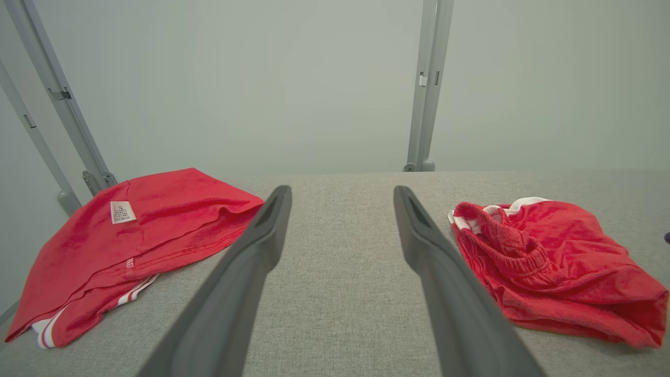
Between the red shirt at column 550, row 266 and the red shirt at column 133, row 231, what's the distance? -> 438 mm
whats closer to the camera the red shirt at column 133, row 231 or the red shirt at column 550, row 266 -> The red shirt at column 550, row 266
